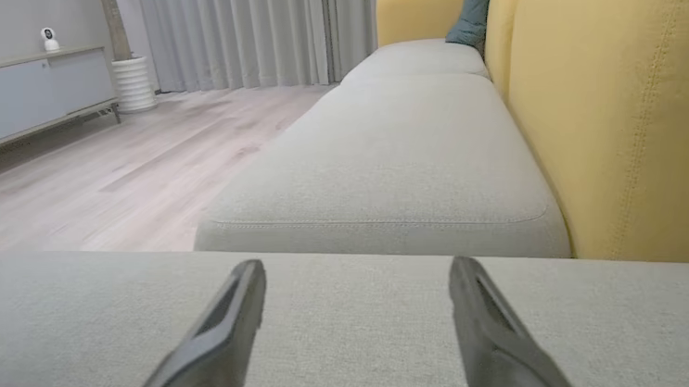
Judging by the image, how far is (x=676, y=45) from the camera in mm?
452

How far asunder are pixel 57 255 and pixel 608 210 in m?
0.687

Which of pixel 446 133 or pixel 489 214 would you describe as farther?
pixel 446 133

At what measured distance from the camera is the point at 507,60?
1.585 m

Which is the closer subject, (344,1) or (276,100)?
(276,100)

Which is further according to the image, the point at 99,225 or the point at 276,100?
the point at 276,100

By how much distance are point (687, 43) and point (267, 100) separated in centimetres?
317.3

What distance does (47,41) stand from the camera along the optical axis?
2958 millimetres

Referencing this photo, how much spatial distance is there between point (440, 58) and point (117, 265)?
172.0 centimetres

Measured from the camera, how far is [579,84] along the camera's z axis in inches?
25.84

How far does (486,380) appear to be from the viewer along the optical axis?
0.263ft

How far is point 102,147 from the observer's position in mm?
2605

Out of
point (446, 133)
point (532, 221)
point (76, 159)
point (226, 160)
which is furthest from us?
point (76, 159)

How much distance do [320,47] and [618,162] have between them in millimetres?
3528

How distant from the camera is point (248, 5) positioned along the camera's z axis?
151.54 inches

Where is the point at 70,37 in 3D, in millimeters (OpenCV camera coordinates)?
(-1912, -1084, 3266)

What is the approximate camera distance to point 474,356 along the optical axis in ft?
0.273

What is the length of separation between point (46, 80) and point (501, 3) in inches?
94.75

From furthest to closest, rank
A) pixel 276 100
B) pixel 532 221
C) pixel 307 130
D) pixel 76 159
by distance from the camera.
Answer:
pixel 276 100, pixel 76 159, pixel 307 130, pixel 532 221

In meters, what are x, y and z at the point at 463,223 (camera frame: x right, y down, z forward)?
(0.162, 0.042, 0.620)

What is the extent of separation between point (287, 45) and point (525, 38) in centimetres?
297.9

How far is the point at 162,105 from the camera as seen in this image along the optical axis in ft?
12.123

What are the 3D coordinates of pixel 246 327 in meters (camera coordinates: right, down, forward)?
(-0.020, 0.027, 0.089)
